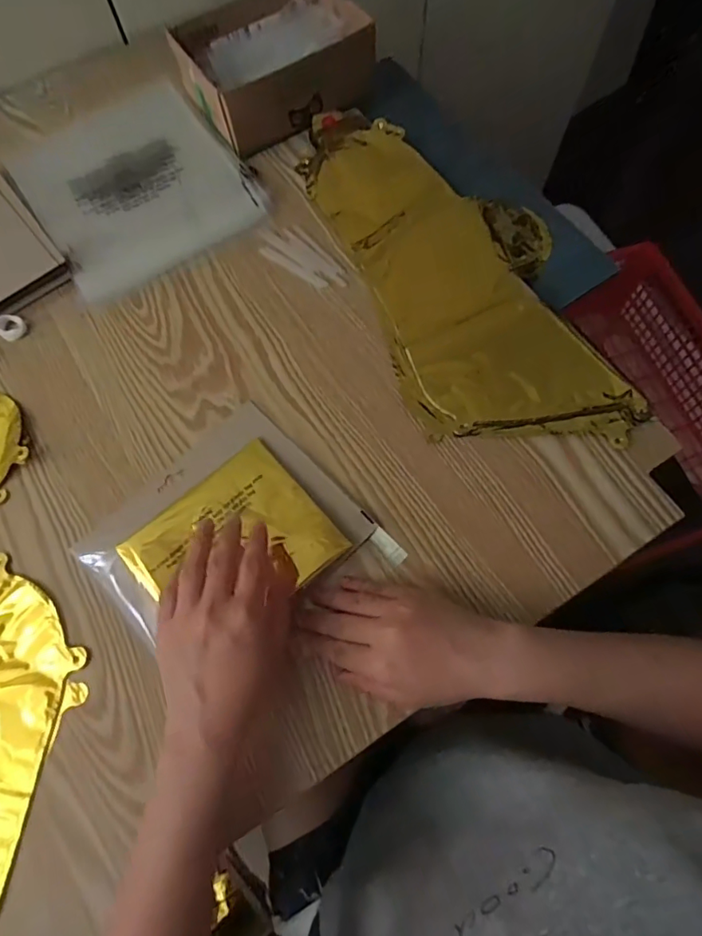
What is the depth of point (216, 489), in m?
0.402
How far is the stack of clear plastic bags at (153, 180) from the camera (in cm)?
54.2
